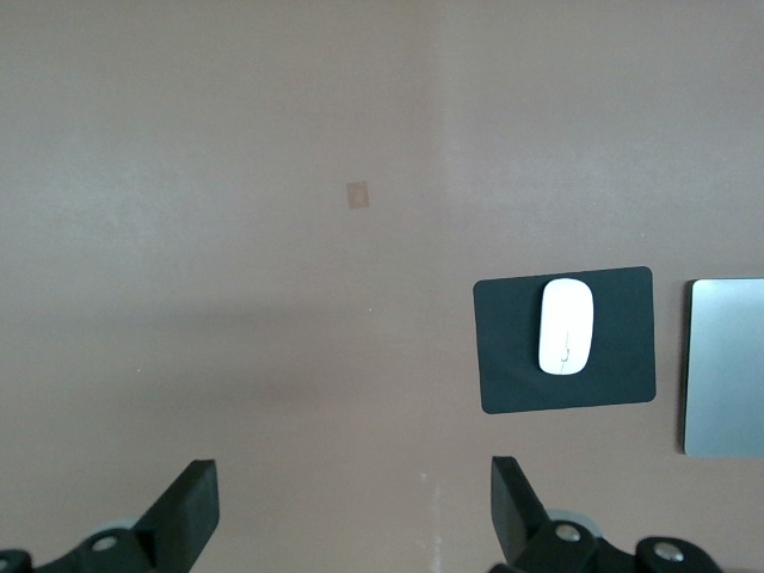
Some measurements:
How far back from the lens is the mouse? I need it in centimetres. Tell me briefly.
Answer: Roughly 52.9 cm from the viewpoint.
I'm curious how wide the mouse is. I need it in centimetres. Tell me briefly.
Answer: Looks like 5.9 cm.
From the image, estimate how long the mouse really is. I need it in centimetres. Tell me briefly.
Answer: Around 11.0 cm, longest side.
